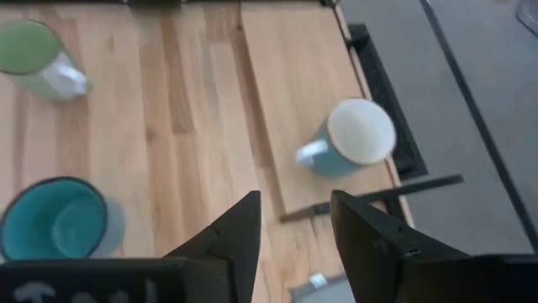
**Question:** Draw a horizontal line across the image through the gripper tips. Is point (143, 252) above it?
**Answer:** no

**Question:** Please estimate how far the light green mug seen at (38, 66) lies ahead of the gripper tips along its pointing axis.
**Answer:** about 0.286m

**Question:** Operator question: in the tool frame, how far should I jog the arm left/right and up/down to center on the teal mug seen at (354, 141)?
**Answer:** right: 0.099m; down: 0.056m

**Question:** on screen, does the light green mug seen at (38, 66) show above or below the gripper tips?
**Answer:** above

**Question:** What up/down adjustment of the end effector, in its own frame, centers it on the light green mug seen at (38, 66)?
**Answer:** up: 0.038m

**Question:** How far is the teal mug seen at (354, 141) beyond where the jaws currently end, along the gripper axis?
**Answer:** about 0.243m

